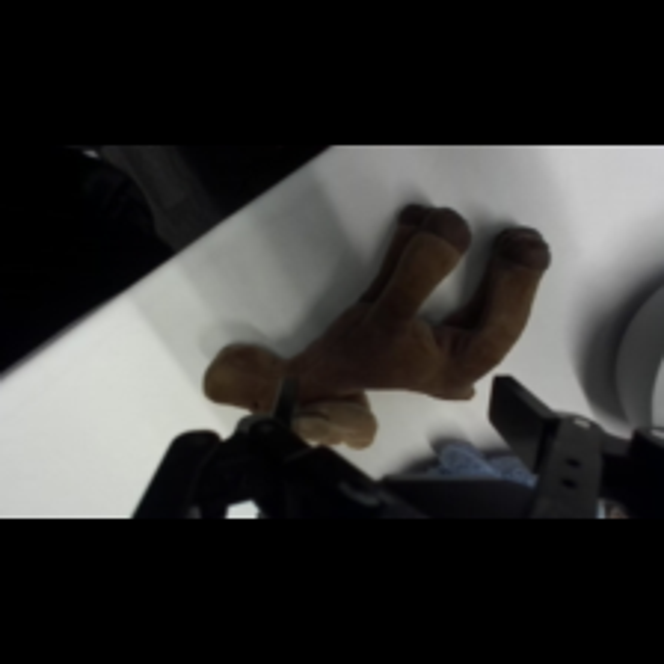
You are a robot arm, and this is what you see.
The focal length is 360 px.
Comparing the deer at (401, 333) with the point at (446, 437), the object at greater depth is the point at (446, 437).
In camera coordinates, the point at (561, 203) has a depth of 9.6in.
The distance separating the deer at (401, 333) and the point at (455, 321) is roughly 2.0in.
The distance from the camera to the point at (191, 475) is 3.4in.
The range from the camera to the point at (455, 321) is 9.9in.
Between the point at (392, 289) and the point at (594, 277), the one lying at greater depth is the point at (594, 277).
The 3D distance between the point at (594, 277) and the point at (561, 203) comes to 2.3in.
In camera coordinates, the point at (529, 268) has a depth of 8.5in.
